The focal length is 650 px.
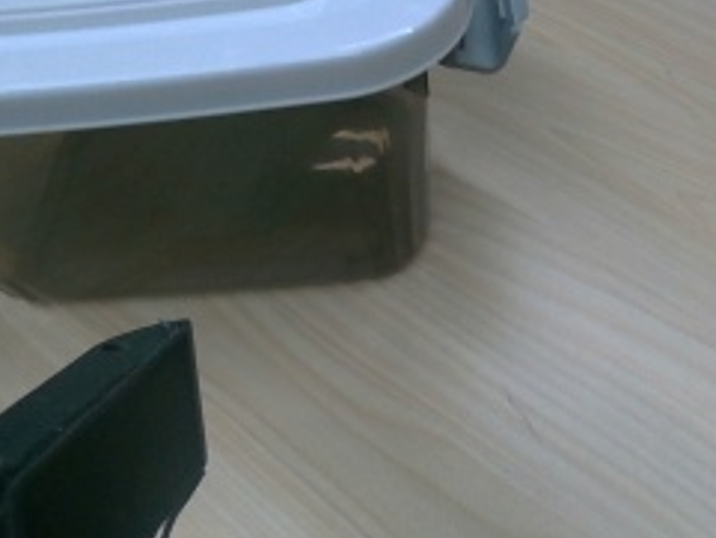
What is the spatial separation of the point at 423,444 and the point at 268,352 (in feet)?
0.25

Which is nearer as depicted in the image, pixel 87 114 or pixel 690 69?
pixel 87 114

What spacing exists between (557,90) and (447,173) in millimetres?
81

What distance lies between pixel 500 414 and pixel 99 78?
0.567 feet

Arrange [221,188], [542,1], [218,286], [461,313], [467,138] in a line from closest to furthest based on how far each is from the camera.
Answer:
[221,188] < [461,313] < [218,286] < [467,138] < [542,1]

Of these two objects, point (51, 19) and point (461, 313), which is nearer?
point (51, 19)

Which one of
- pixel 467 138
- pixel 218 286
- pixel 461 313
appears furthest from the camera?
pixel 467 138

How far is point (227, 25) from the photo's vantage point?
188 mm

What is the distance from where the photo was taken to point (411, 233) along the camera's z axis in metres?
0.27

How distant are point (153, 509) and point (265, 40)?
0.13m

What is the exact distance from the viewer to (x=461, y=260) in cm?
28.7

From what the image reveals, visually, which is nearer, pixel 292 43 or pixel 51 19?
pixel 292 43

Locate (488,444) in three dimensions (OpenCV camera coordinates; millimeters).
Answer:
(50, 67, 238)

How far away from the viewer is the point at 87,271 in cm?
29.1

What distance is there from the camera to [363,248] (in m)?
0.28

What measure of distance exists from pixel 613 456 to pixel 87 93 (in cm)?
20.5

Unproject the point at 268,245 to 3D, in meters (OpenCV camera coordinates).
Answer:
(-0.035, -0.009, 0.274)

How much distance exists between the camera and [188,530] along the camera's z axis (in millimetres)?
240

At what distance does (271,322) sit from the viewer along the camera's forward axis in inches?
11.22

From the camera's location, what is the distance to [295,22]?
18.4 cm

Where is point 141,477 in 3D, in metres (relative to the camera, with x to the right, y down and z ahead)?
(-0.025, 0.024, 0.078)

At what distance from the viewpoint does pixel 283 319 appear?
0.936 feet

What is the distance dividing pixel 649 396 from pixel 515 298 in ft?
0.22
